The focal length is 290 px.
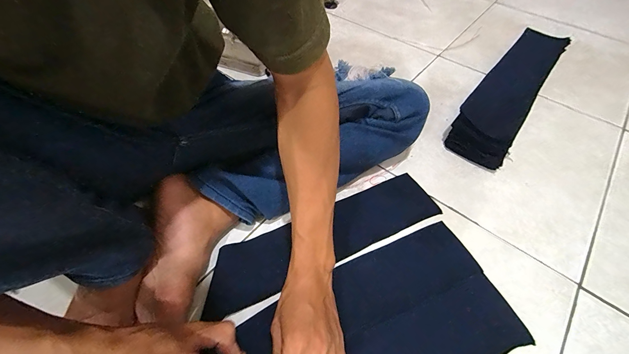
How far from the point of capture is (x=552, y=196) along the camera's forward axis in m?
0.471

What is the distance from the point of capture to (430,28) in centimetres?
79.8

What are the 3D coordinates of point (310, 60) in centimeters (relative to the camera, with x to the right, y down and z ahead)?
(-0.4, -11.5, 28.4)

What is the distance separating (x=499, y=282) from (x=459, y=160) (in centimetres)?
22.1

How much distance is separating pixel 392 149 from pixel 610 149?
1.405 feet

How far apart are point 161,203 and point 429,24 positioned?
82.4 centimetres

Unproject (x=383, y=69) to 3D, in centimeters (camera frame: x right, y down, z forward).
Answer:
(11.1, -17.4, 46.5)

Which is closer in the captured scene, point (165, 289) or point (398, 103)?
point (165, 289)

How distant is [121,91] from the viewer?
218mm

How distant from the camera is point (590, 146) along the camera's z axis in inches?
21.13

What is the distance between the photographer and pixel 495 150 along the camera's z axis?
483 millimetres

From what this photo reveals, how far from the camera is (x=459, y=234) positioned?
0.429m

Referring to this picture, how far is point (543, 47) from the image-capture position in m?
0.627

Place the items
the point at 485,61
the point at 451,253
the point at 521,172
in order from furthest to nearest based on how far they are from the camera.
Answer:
the point at 485,61 > the point at 521,172 > the point at 451,253

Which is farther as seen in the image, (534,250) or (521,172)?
(521,172)

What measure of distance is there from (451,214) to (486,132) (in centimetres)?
16.5

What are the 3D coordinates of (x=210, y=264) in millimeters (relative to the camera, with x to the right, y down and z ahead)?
(-144, 121, 398)

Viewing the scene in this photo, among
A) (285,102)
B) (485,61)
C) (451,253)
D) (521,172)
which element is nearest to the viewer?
(285,102)

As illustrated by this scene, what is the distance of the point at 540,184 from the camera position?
0.486 metres

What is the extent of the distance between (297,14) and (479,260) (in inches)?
15.37

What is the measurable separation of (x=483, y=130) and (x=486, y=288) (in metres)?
0.262

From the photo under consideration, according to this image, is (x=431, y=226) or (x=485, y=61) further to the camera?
(x=485, y=61)

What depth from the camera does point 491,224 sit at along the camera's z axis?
0.444m
